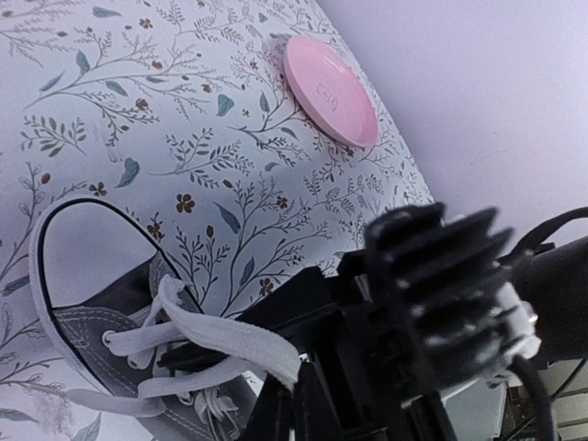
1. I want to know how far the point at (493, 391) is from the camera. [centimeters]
~62.1 cm
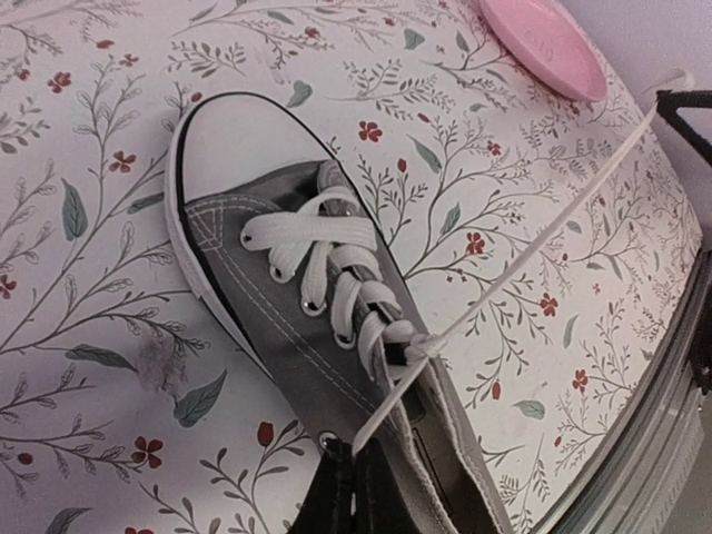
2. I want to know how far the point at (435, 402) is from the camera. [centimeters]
~12.3 cm
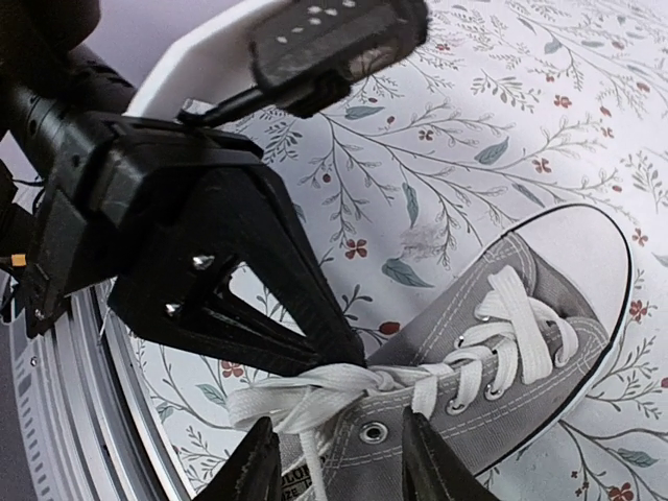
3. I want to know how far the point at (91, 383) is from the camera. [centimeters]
~21.8 cm
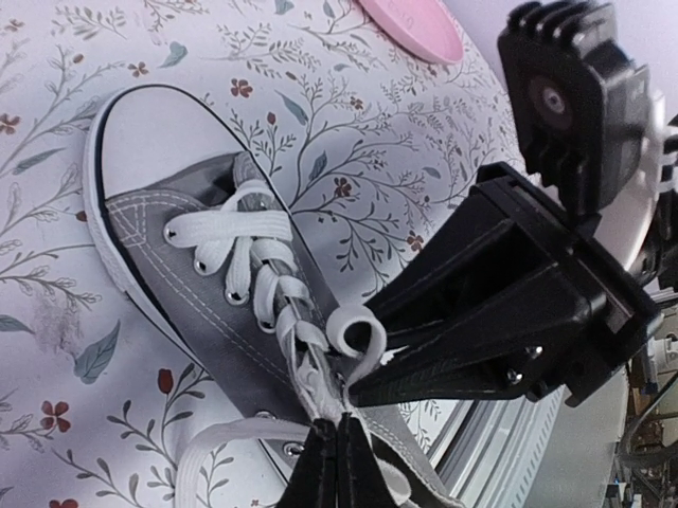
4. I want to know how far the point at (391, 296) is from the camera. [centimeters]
~12.4 cm
